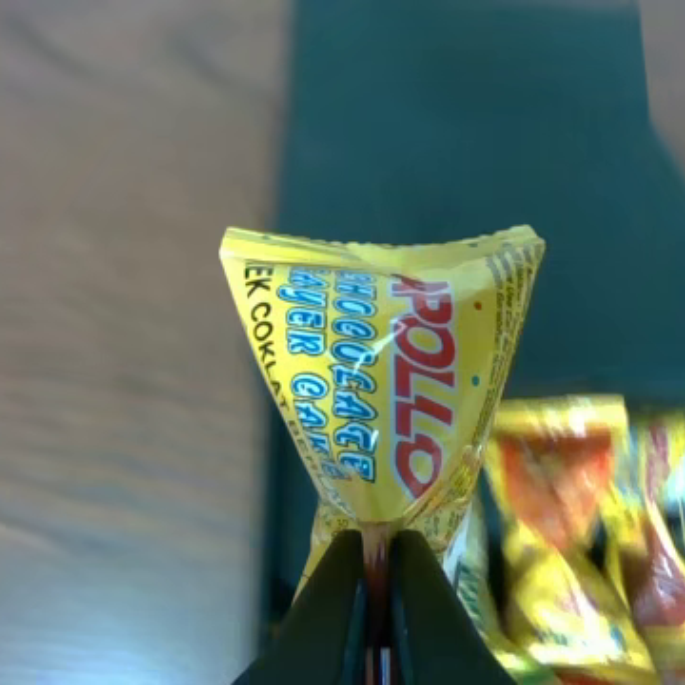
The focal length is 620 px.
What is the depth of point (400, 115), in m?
0.318
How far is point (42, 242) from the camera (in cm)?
28.9
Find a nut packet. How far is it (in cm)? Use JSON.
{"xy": [558, 436], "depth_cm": 26.1}
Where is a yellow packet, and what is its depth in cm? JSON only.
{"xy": [381, 324], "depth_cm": 9.1}
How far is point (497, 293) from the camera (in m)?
0.096
